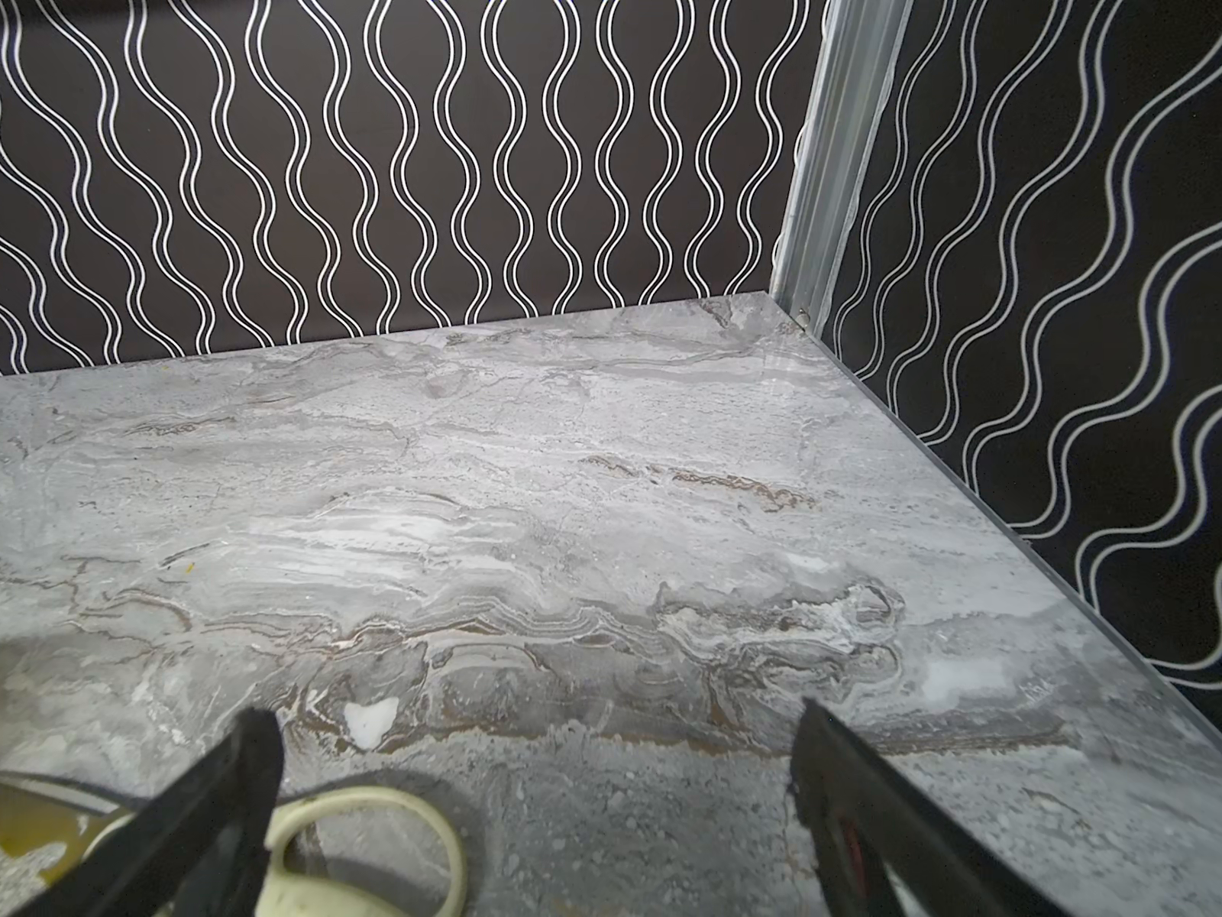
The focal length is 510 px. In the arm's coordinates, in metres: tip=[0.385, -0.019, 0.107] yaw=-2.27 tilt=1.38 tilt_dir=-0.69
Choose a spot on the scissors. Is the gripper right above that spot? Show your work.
Scissors: at (27, 810)
Going straight down, the gripper lands at: (559, 907)
Offset right in the image: about -0.190 m
Offset up in the image: about 0.030 m
Image right, in the arm's axes = (cos(yaw), sin(yaw)) = (cos(-2.27), sin(-2.27)) = (-0.644, -0.765)
Image up, in the arm's axes = (-sin(yaw), cos(yaw)) = (0.765, -0.644)
Move = offset right * image right + offset up * image up = -0.190 * (-0.644, -0.765) + 0.030 * (0.765, -0.644) = (0.145, 0.126) m
Target = tip + move = (0.385, -0.019) + (0.145, 0.126) = (0.530, 0.107) m
Length of the move = sqrt(0.145^2 + 0.126^2) = 0.192 m
Lined up (within 0.02 m)? 0.192 >= 0.02, so no
